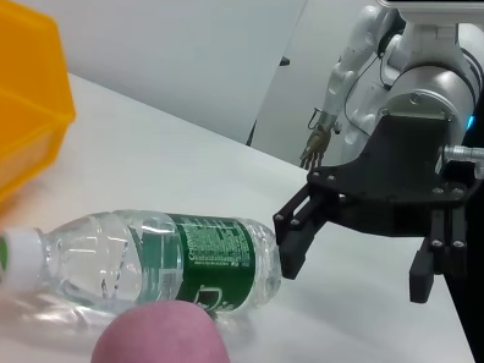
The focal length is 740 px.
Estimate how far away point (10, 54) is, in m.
0.517
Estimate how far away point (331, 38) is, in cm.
252.4
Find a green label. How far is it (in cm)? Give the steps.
Pixel: (219, 256)
Edges: (212, 218), (212, 311)
Span in the image = 311 - 218 = 93 px
Actual span ≈ 5.5 cm
Distance from the camera = focal length * actual span / span in the image = 740 * 5.5 / 93 = 43.8 cm
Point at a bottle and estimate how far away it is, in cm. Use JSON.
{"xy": [110, 262], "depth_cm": 40.2}
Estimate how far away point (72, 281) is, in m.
0.394
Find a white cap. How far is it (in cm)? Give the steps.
Pixel: (16, 264)
Edges: (17, 229), (17, 292)
Span in the image = 292 - 229 = 63 px
Actual span ≈ 3.3 cm
Distance from the camera = focal length * actual span / span in the image = 740 * 3.3 / 63 = 38.8 cm
